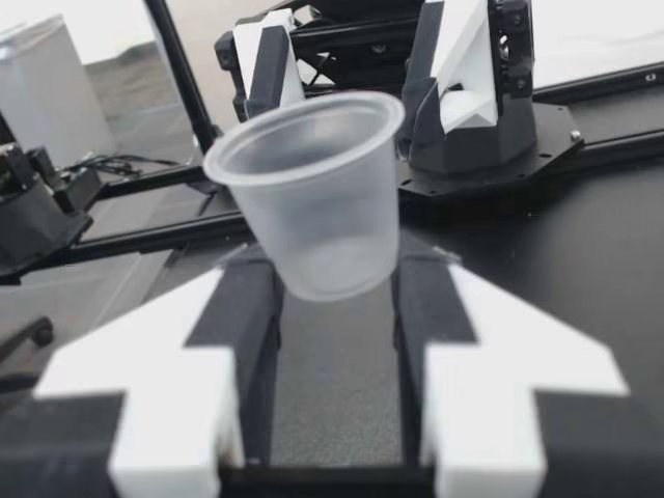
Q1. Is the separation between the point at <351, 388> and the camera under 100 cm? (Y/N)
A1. Y

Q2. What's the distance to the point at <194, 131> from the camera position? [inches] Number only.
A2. 33.7

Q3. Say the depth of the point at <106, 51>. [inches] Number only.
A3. 162.7

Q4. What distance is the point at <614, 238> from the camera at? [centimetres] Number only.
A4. 50.5

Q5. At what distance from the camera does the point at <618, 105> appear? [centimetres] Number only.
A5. 71.2

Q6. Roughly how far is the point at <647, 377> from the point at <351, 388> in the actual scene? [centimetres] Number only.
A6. 17.8

